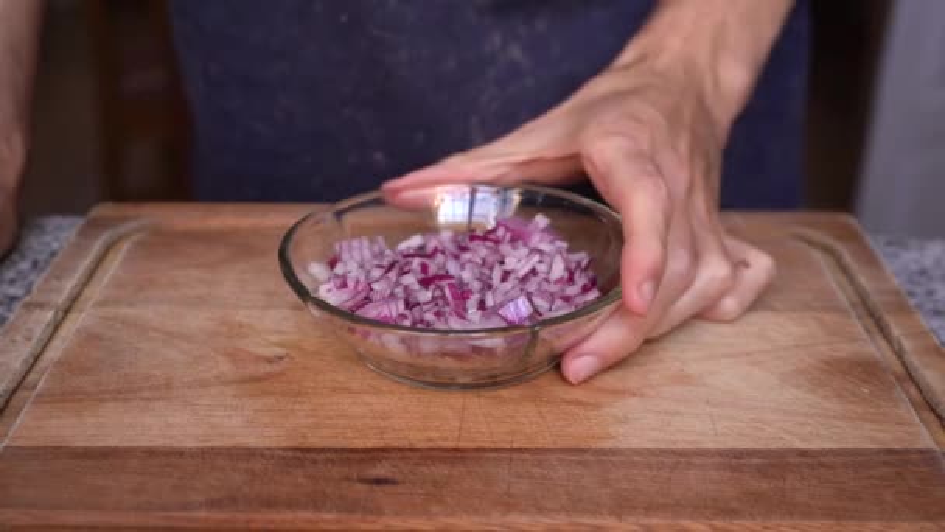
The depth of the glass bowl is 62.5 cm.
The spot at column 342, row 44 appears at a camera distance of 82.5 cm.
The camera depth at the bowl rim is 61.3 cm.
The bowl rim at column 415, row 330 lies at a distance from the glass bowl at column 456, row 344 of about 2.1 cm.
Seen from the camera, the spot at column 841, row 268 lies at a depth of 76.0 cm.
The spot at column 176, row 455 appears at a camera distance of 61.7 cm.
Along the camera's viewing axis, the spot at column 426, row 316 is 64.3 cm out.
